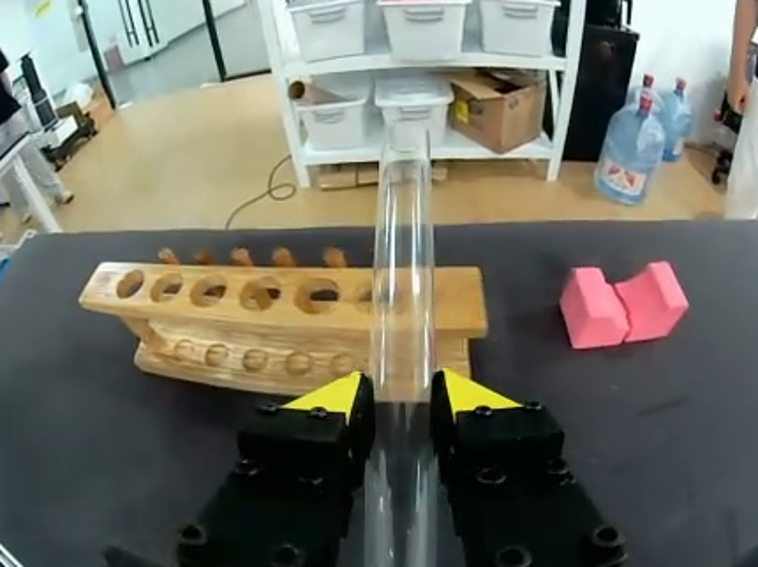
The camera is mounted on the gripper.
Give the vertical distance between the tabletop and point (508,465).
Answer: 13.5 centimetres
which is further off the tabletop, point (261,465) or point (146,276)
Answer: Point (261,465)
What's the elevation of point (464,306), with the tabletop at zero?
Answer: 8.5 centimetres
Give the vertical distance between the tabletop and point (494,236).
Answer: 0.0 centimetres
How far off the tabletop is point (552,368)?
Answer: 0.0 centimetres
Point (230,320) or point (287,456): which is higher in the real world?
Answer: Point (287,456)
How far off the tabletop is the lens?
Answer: 21.7 centimetres
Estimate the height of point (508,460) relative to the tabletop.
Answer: 13.5 centimetres
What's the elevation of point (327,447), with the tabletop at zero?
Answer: 13.9 centimetres
